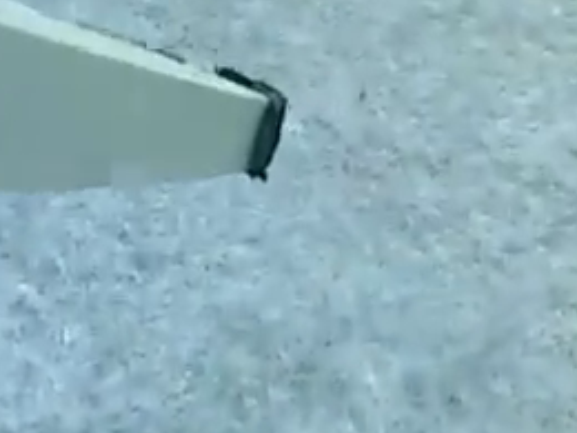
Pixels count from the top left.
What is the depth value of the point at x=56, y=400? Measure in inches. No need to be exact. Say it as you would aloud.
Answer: nine inches
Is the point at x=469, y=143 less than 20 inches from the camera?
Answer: yes
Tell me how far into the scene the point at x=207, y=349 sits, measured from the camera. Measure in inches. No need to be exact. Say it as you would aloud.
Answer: nine inches
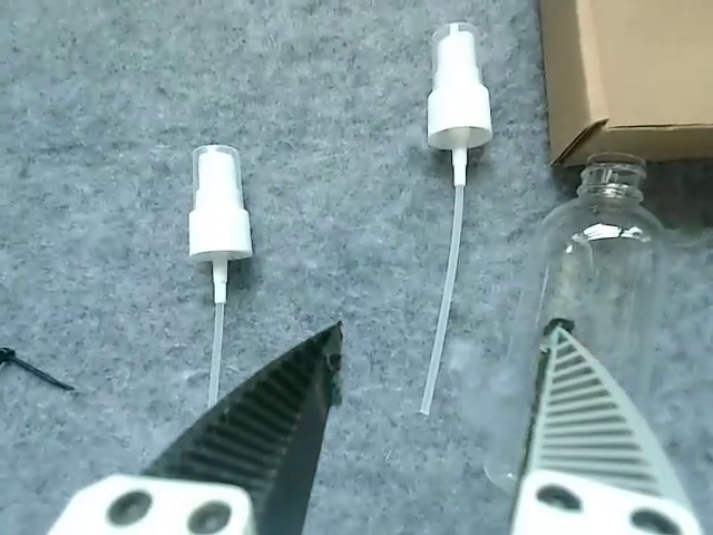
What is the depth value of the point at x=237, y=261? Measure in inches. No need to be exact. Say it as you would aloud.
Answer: eight inches
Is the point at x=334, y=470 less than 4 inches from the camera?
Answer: no
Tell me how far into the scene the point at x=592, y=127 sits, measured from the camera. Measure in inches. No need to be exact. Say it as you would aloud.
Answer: six inches
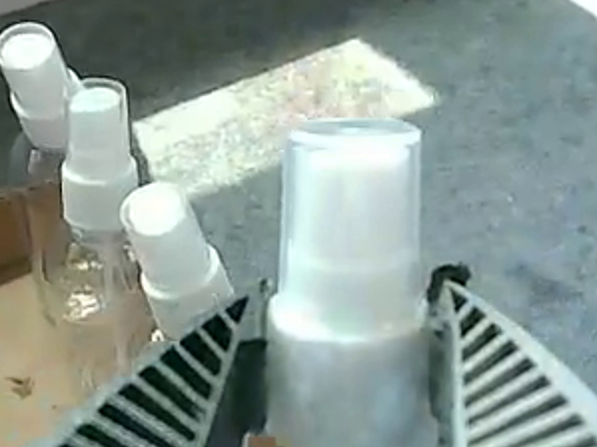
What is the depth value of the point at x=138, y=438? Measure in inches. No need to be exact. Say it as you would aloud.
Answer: four inches
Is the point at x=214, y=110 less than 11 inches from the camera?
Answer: no
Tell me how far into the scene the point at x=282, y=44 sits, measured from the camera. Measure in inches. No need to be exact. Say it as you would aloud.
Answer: twenty inches
